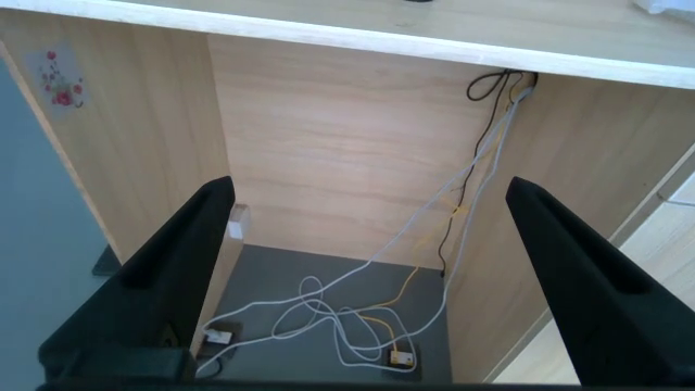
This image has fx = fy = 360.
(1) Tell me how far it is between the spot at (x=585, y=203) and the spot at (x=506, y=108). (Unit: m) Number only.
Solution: 0.385
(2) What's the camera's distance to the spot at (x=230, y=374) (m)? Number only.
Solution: 1.081
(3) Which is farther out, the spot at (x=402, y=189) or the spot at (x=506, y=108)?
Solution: spot at (x=402, y=189)
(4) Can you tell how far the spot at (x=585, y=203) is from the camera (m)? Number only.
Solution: 0.585
